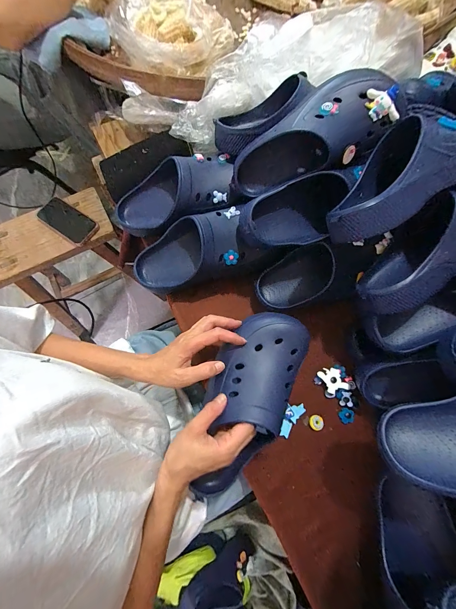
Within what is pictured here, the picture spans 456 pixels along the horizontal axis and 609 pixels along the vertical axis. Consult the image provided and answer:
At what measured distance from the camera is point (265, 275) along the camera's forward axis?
503 millimetres

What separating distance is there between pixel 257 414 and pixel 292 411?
6.03 inches

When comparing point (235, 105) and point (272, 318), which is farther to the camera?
point (235, 105)

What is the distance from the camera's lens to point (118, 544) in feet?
0.76

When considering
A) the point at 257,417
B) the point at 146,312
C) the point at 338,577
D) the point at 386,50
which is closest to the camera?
the point at 257,417

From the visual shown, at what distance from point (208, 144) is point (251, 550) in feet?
3.76

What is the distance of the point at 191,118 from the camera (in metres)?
0.49

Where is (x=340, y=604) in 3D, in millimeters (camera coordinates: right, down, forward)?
(157, 417, 376)

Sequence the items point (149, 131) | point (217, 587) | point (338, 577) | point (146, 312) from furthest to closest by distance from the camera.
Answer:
point (146, 312), point (217, 587), point (149, 131), point (338, 577)

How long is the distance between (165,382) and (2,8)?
33.14 inches

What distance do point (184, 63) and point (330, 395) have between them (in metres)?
0.75

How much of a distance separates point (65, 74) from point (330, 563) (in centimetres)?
115.3

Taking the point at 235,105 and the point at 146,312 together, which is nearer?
the point at 235,105

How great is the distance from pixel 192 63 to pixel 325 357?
2.257 ft

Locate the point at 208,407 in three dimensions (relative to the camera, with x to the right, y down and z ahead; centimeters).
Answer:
(-2.5, 13.4, 35.3)

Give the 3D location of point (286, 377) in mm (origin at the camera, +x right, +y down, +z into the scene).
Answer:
(84, 103, 385)

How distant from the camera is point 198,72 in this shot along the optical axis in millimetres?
619

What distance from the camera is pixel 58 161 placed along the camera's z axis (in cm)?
149.5

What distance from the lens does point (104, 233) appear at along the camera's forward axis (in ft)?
2.39

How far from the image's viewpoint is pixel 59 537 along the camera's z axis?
181 mm

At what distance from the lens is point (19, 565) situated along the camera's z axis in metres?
0.15

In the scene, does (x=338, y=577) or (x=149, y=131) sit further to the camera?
(x=149, y=131)

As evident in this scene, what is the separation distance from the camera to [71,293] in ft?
3.38
